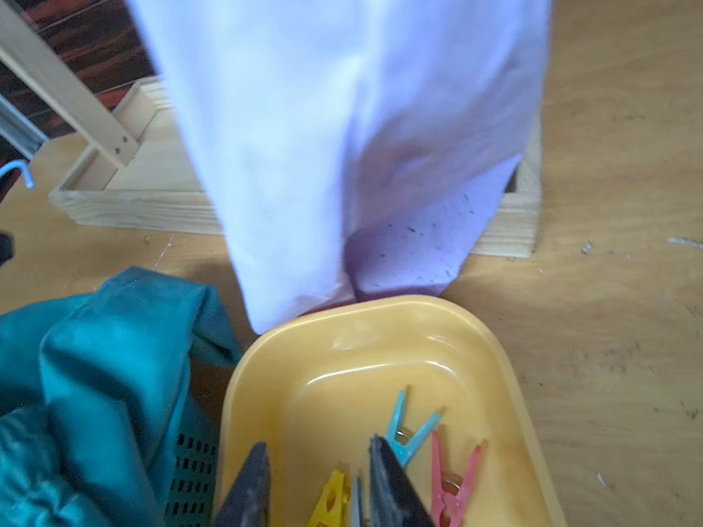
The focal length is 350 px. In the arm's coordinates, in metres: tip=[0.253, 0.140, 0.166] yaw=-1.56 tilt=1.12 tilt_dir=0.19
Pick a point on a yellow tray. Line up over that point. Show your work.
Yellow tray: at (323, 374)
Going straight down, the gripper lands at: (402, 502)
Error right in the picture ≈ -0.046 m
Error up in the picture ≈ 0.075 m
Picture right, in the arm's axes = (cos(yaw), sin(yaw)) = (cos(-1.56), sin(-1.56)) = (0.011, -1.000)
Picture up, in the arm's axes = (-sin(yaw), cos(yaw)) = (1.000, 0.011)
Move = error right × picture right + error up × picture up = -0.046 × (0.011, -1.000) + 0.075 × (1.000, 0.011) = (0.074, 0.047) m
Target = tip + move = (0.253, 0.140) + (0.074, 0.047) = (0.327, 0.187) m
Distance to move = √(0.074² + 0.047²) = 0.088 m
Lined up to begin with (within 0.02 m)? 0.088 ≥ 0.02, so no
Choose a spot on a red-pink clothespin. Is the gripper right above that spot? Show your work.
Red-pink clothespin: at (449, 502)
Going straight down, the gripper lands at: (402, 502)
Error right in the picture ≈ 0.028 m
Error up in the picture ≈ -0.001 m
Picture right, in the arm's axes = (cos(yaw), sin(yaw)) = (cos(-1.56), sin(-1.56)) = (0.011, -1.000)
Picture up, in the arm's axes = (-sin(yaw), cos(yaw)) = (1.000, 0.011)
Move = error right × picture right + error up × picture up = 0.028 × (0.011, -1.000) + (-0.001) × (1.000, 0.011) = (-0.001, -0.028) m
Target = tip + move = (0.253, 0.140) + (-0.001, -0.028) = (0.252, 0.112) m
Distance to move = √((-0.001)² + (-0.028)²) = 0.028 m
Lined up (within 0.02 m)? 0.028 ≥ 0.02, so no
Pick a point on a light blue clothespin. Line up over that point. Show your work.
Light blue clothespin: at (407, 449)
Going straight down, the gripper lands at: (402, 502)
Error right in the picture ≈ 0.009 m
Error up in the picture ≈ 0.024 m
Picture right, in the arm's axes = (cos(yaw), sin(yaw)) = (cos(-1.56), sin(-1.56)) = (0.011, -1.000)
Picture up, in the arm's axes = (-sin(yaw), cos(yaw)) = (1.000, 0.011)
Move = error right × picture right + error up × picture up = 0.009 × (0.011, -1.000) + 0.024 × (1.000, 0.011) = (0.024, -0.009) m
Target = tip + move = (0.253, 0.140) + (0.024, -0.009) = (0.277, 0.131) m
Distance to move = √(0.024² + (-0.009)²) = 0.026 m
Lined up to begin with (within 0.02 m)? 0.026 ≥ 0.02, so no
